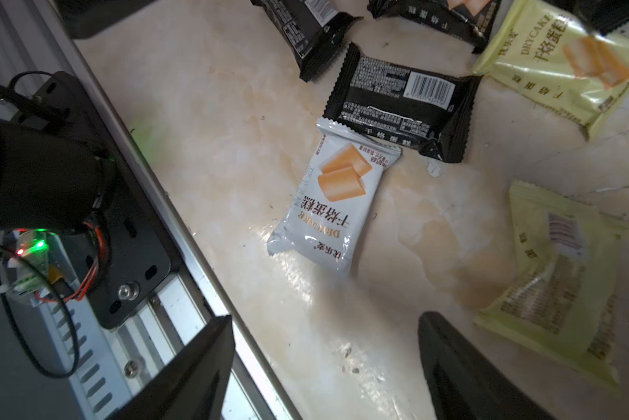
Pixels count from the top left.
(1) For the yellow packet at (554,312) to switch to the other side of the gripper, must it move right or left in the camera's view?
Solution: Left.
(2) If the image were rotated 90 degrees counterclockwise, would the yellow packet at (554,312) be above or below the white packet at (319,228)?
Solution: Above.
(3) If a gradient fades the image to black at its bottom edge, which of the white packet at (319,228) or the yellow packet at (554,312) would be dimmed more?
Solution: The yellow packet.
